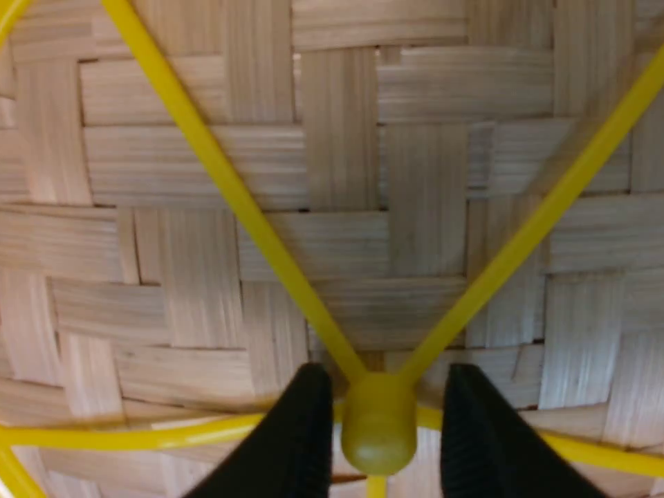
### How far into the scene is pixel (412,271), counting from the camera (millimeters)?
It's 113 mm away.

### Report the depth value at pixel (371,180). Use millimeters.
Somewhere near 110 mm.

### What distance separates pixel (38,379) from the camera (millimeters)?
Pixel (38,379) sits about 141 mm away.

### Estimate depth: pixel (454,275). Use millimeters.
Around 112 mm.

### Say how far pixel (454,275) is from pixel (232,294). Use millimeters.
Around 42 mm, point to point.

